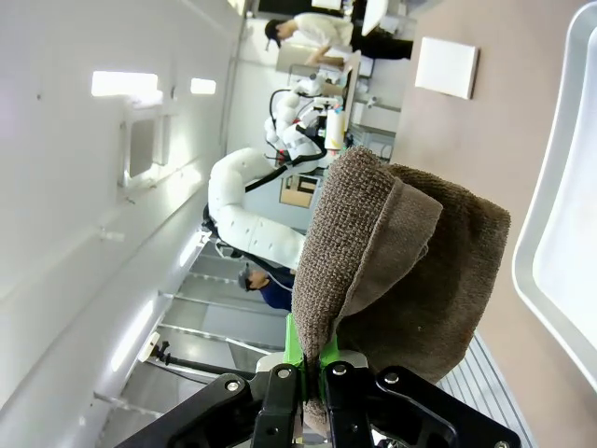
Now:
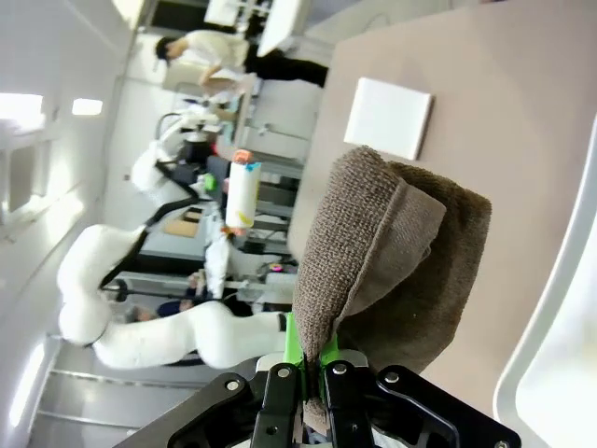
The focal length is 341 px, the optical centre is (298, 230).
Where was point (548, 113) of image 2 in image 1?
[546, 44]
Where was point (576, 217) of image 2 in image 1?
[557, 110]
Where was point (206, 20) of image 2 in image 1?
[313, 4]
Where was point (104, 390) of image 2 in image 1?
[209, 346]
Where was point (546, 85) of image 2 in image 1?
[544, 24]
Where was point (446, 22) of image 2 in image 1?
out of view
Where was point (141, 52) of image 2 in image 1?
[252, 36]
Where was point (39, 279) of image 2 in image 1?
[157, 240]
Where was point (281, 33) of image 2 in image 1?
[378, 12]
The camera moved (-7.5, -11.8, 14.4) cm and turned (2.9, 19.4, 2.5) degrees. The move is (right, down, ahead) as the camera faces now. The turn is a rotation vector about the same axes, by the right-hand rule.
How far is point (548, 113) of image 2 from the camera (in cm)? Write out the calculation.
Match in image 1: (546, 44)
Lens distortion: too large to triangulate
Depth ≈ 28.7 cm
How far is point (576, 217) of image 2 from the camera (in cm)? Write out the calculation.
Match in image 1: (557, 110)
Lens distortion: too large to triangulate
Depth ≈ 23.4 cm
